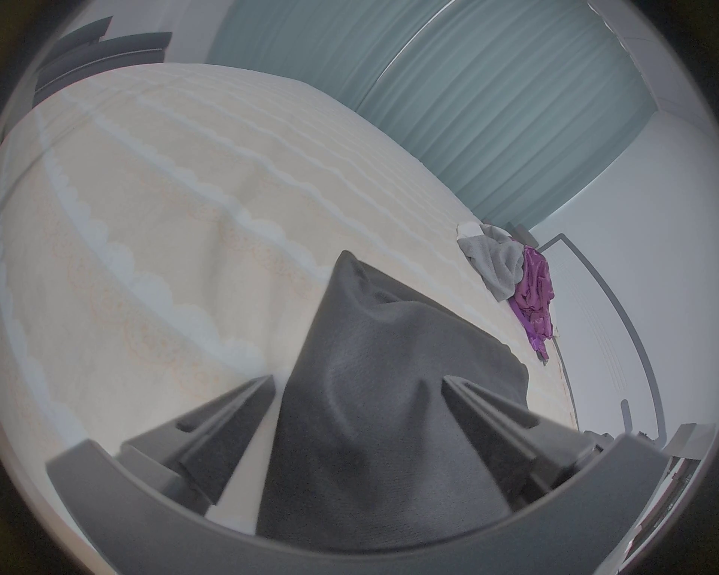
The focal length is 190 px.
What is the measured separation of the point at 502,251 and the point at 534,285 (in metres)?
0.12

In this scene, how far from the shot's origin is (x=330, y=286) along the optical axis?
0.13 metres

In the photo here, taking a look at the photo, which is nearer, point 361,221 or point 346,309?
point 346,309

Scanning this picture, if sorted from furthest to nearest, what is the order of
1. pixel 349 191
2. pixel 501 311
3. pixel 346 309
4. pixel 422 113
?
pixel 422 113, pixel 501 311, pixel 349 191, pixel 346 309

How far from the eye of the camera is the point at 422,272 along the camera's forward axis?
216 mm

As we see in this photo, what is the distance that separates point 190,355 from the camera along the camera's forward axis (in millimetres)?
64

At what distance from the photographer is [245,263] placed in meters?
0.10

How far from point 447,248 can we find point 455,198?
2.825ft

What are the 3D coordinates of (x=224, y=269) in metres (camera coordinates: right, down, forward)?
(-0.073, -0.010, 0.092)

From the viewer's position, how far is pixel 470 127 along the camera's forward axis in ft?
3.21

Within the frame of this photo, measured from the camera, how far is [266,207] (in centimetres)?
13.2

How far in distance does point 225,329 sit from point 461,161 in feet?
5.42

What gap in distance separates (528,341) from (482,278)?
254 millimetres

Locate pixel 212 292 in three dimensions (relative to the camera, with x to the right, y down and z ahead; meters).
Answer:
(-0.073, 0.002, 0.083)

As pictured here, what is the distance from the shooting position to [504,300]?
1.372 ft

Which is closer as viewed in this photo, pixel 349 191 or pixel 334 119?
pixel 349 191

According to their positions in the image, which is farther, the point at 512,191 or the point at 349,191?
the point at 512,191

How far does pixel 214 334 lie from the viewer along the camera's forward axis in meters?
0.07

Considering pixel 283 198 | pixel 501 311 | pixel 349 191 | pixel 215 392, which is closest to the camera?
pixel 215 392

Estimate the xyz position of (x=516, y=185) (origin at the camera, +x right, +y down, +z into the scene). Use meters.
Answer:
(1.225, -0.798, 1.137)

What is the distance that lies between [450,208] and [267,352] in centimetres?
68.4

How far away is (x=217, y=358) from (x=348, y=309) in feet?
0.24

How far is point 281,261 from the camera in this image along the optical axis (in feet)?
0.38
